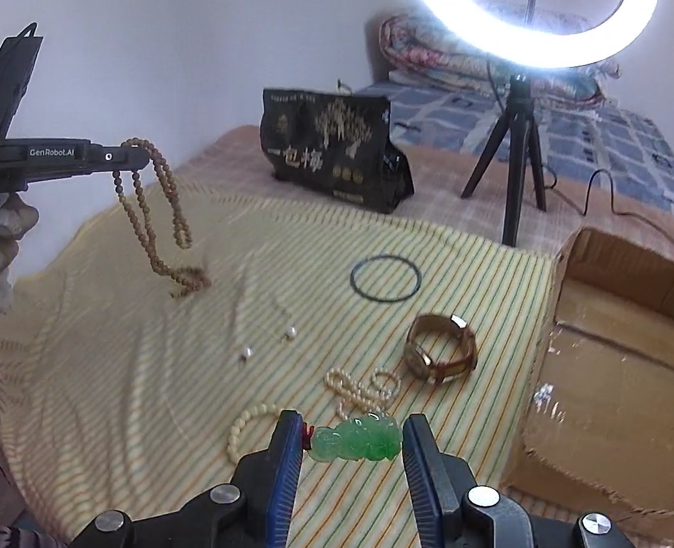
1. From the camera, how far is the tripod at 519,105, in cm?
That's 36.8 centimetres.
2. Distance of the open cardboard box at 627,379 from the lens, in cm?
I'd say 24.9 centimetres.
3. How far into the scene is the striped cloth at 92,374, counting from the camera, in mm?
That's 321 millimetres.
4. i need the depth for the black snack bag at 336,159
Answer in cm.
It's roughly 49.6 centimetres from the lens.
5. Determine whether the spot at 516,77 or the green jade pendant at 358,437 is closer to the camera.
The green jade pendant at 358,437, I think.
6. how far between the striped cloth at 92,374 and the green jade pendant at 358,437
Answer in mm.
Approximately 330 millimetres.
